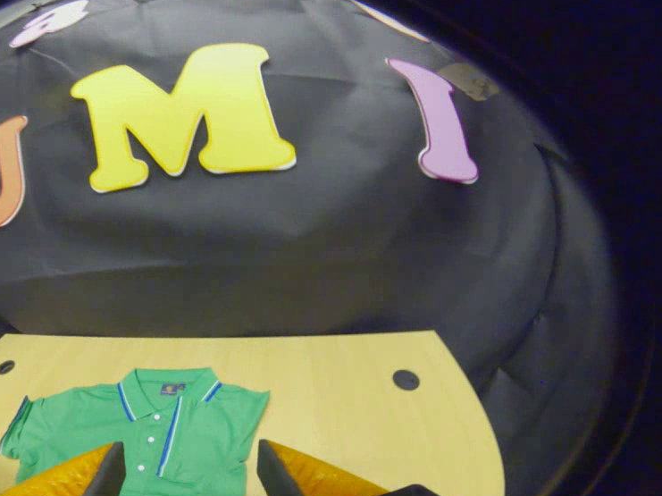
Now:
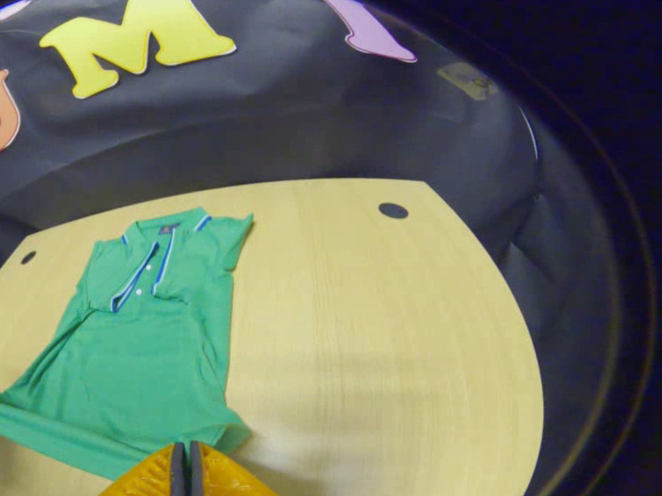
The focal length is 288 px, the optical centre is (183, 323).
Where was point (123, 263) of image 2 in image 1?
[121, 423]
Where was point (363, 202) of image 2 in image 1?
[377, 369]
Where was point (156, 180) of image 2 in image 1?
[161, 315]
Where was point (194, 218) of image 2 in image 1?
[202, 383]
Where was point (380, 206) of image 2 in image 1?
[394, 375]
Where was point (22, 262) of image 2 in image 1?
out of view
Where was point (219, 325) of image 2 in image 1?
out of view
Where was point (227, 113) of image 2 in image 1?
[260, 256]
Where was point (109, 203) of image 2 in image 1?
[103, 326]
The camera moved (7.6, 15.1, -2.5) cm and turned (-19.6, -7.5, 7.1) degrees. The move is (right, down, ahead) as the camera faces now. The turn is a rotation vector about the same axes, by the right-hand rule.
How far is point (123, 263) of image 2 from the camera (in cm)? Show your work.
Same point in image 1: (121, 423)
Lens distortion: too large to triangulate
Estimated depth ≈ 48.1 cm
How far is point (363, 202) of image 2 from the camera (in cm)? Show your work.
Same point in image 1: (377, 369)
Lens distortion: too large to triangulate
Estimated depth ≈ 39.2 cm
